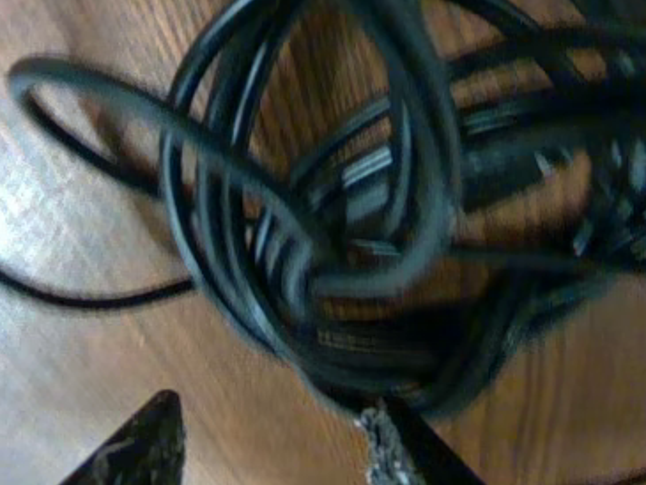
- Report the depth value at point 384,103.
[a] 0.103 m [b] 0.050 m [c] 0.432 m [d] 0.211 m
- a
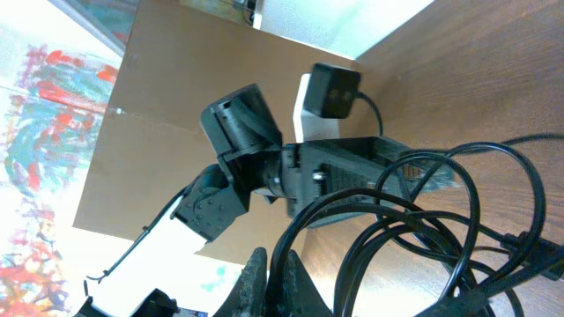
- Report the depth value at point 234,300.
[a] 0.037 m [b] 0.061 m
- b
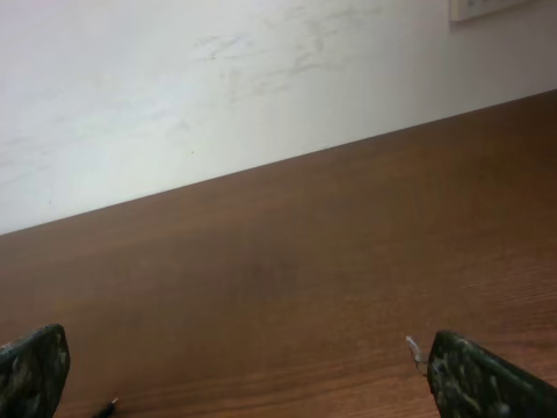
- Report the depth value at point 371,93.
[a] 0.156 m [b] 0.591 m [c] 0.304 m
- b
